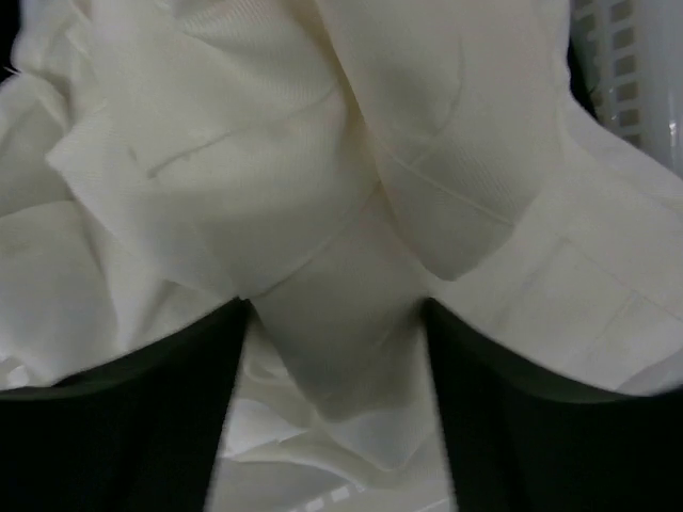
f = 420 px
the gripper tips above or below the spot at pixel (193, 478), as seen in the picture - Above.
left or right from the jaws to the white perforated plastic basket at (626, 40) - Right.
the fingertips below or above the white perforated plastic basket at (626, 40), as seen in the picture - Below.
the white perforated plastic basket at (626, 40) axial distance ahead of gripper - 8 cm.
